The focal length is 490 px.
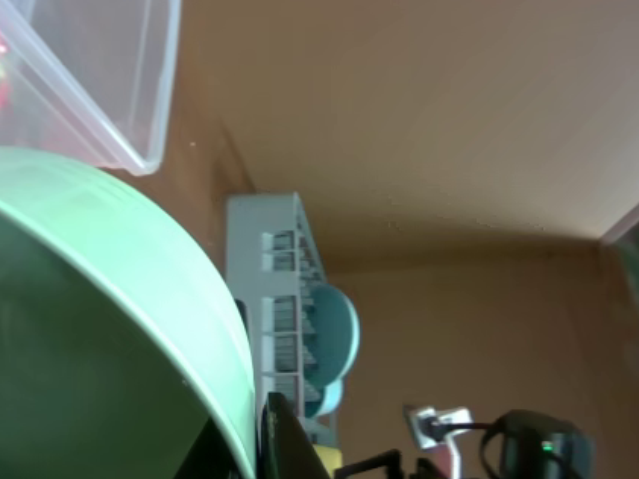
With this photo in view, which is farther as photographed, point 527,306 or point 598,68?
point 527,306

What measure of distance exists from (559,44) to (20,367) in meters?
0.69

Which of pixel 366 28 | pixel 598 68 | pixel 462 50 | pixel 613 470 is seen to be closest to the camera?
pixel 366 28

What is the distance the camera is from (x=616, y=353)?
1.14m

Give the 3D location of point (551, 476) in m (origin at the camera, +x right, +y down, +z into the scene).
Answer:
(0.209, 0.217, 0.473)

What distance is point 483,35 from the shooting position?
0.61 meters

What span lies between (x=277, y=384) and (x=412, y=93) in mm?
426

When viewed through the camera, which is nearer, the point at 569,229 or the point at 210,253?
the point at 210,253

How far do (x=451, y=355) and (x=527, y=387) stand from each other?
6.55 inches

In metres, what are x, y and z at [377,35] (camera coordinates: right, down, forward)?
(0.066, -0.240, 0.591)

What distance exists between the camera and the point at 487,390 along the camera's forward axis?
1141 millimetres

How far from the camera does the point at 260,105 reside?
0.68 m

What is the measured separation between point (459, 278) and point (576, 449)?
30.22 inches

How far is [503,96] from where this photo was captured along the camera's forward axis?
0.71 m

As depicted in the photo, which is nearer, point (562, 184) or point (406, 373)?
point (562, 184)

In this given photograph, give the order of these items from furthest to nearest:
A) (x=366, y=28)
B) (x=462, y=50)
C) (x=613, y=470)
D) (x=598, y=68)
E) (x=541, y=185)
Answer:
(x=613, y=470), (x=541, y=185), (x=598, y=68), (x=462, y=50), (x=366, y=28)

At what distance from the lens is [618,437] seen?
1.09 meters

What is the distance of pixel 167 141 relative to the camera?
50.0 cm

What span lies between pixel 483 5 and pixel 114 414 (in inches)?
23.21

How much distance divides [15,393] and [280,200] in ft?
1.94

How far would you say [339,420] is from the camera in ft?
3.78

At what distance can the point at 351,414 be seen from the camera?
1.16m

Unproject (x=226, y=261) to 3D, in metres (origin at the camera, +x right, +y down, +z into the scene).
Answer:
(-0.128, 0.030, 0.669)
